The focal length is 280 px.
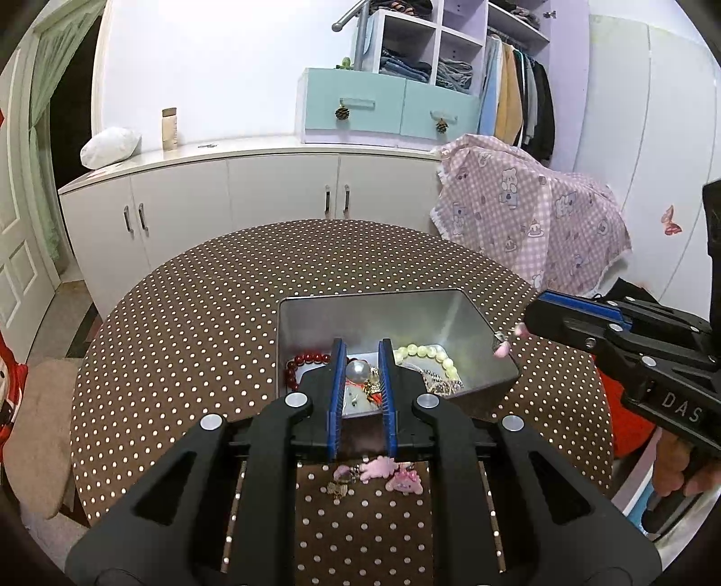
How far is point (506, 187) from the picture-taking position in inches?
30.69

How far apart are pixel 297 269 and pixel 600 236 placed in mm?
1094

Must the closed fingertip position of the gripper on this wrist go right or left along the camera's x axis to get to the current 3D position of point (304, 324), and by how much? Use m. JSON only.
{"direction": "left", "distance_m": 0.041}

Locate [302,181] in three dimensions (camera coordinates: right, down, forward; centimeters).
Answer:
(-20.0, -32.5, 88.1)

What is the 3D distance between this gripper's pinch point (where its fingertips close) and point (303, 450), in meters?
0.070

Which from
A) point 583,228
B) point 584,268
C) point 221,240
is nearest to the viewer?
point 221,240

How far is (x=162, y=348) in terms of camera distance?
20.2 centimetres

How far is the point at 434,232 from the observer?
45.36 inches

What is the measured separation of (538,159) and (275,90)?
4.277 feet

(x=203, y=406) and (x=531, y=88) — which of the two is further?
(x=531, y=88)

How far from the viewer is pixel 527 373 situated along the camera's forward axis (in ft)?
0.726

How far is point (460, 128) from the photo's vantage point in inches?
39.47

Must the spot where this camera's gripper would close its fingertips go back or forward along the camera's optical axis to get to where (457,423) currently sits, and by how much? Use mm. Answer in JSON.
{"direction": "back", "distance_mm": 65}

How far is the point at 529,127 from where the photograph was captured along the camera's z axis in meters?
1.005

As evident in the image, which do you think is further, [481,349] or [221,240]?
[221,240]

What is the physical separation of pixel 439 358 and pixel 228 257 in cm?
28.6

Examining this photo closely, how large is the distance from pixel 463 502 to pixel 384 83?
1.106 metres

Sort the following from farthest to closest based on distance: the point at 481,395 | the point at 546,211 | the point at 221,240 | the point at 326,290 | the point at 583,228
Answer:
the point at 583,228 → the point at 546,211 → the point at 221,240 → the point at 326,290 → the point at 481,395

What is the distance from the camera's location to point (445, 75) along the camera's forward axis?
2.991 feet

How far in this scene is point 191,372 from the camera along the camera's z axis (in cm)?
18.9

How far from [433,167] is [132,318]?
3.406 feet

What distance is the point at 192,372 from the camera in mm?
189

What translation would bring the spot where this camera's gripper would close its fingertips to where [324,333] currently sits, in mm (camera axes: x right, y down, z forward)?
(-28, 6, 76)

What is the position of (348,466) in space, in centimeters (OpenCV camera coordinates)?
(-0.9, 11.7, 14.5)

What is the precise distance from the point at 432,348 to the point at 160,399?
0.233 m

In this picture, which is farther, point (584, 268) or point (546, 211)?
point (584, 268)

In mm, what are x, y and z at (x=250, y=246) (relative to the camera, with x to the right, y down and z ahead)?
(-158, -46, 371)
